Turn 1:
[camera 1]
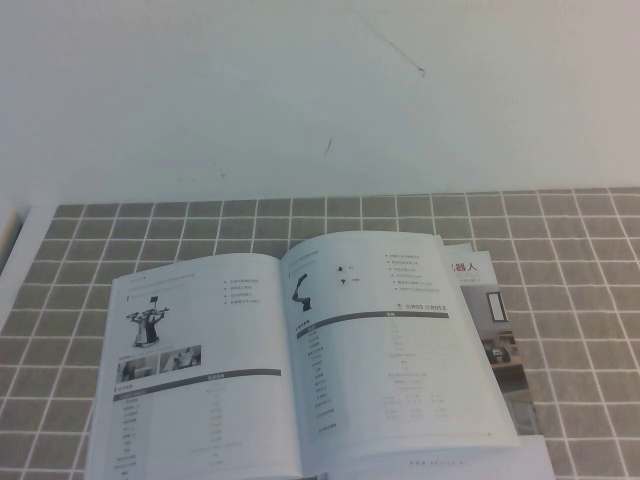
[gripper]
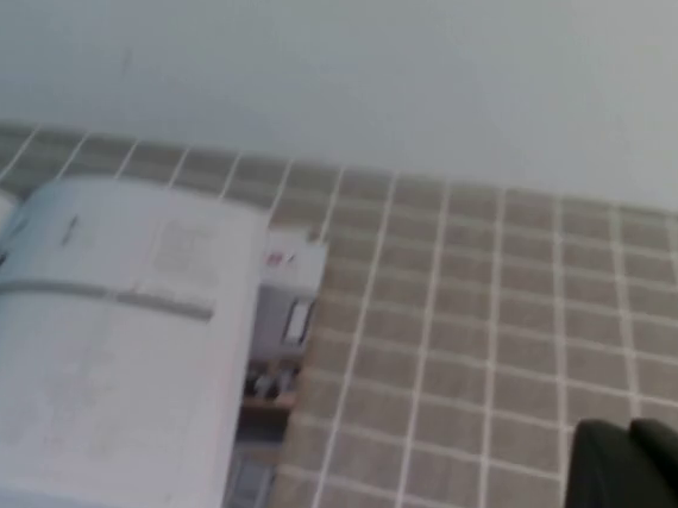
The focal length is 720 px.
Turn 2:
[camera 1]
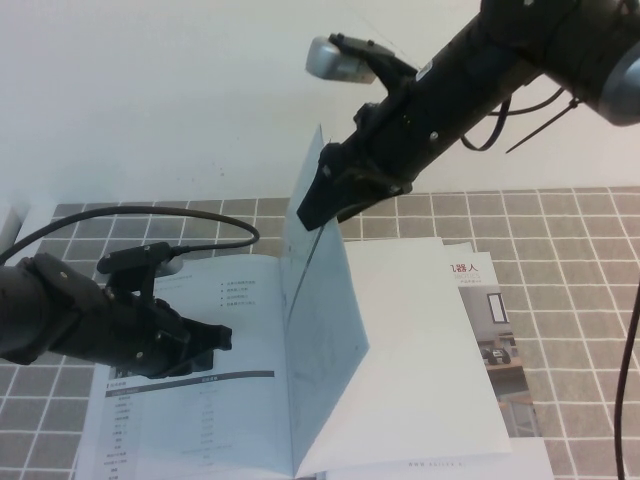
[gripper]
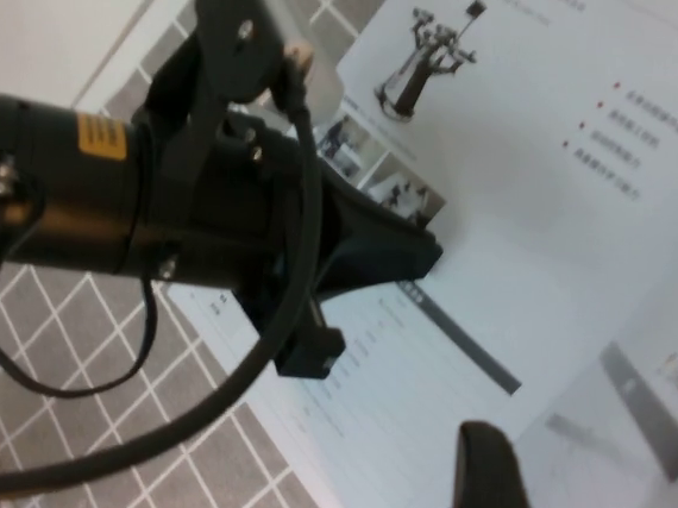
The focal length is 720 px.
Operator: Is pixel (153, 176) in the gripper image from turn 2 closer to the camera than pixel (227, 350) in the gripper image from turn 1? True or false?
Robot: true
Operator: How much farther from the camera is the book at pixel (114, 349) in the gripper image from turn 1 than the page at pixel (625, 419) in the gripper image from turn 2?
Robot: 0.183 m
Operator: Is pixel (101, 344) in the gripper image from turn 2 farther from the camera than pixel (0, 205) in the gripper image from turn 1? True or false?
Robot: false
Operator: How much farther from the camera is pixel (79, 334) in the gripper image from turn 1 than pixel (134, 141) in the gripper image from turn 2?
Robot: 0.232 m
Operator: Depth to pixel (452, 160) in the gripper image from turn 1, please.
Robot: about 0.659 m
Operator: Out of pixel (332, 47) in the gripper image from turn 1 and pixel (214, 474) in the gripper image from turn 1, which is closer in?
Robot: pixel (214, 474) in the gripper image from turn 1
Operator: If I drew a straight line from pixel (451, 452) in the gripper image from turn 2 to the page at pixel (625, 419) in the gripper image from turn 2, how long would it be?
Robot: about 0.081 m
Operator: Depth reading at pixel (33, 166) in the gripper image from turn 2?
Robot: about 0.240 m
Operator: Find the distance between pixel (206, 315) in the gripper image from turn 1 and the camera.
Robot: about 0.510 m
